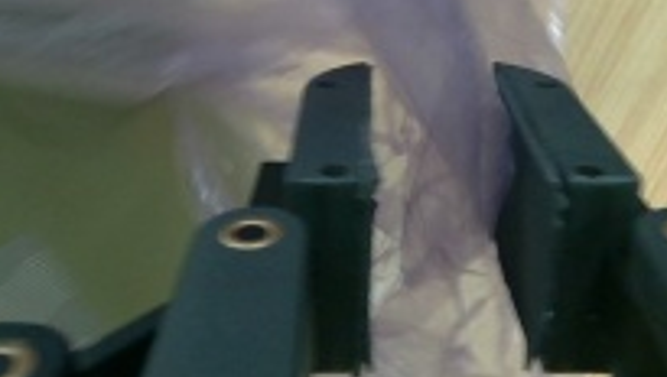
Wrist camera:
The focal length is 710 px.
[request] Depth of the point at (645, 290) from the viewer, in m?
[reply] 0.068 m
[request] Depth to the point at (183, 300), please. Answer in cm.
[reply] 6.6 cm
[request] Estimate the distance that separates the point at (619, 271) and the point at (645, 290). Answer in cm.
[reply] 0.8 cm
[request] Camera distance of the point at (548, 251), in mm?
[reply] 78 mm
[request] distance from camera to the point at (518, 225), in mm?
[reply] 87 mm
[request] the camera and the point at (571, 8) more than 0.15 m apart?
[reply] yes
